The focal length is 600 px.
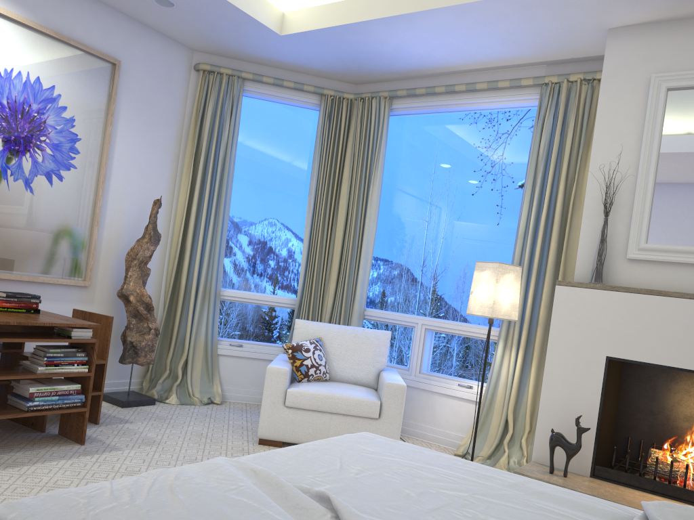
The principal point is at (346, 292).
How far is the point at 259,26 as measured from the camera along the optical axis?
376 centimetres

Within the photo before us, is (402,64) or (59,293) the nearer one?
(59,293)

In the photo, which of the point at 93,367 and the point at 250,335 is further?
the point at 250,335

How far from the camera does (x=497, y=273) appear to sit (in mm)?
3366

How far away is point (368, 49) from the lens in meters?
3.89

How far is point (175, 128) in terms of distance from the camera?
4276 mm

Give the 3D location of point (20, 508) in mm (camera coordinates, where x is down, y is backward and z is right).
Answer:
(334, -927, -504)

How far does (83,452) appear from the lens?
2.84 meters

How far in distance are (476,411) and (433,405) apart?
1.00ft

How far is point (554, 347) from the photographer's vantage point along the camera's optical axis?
3.13 m

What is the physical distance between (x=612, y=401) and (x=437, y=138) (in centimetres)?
212

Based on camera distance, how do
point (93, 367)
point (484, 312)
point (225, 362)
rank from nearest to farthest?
point (93, 367)
point (484, 312)
point (225, 362)

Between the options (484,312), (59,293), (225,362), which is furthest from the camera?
(225,362)

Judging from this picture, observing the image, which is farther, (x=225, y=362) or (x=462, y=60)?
(x=225, y=362)

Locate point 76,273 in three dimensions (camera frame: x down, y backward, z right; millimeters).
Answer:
(-120, -3779, -1705)

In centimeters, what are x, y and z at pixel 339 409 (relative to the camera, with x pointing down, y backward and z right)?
(66, -336, -4)

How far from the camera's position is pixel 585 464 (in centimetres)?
300

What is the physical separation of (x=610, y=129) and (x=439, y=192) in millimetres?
1294

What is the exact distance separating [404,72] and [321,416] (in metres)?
2.45

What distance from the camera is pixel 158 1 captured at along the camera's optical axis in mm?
3578

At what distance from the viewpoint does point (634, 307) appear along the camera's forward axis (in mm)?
2929

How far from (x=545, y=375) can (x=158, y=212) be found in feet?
9.19

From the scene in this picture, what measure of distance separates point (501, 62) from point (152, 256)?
2679 millimetres
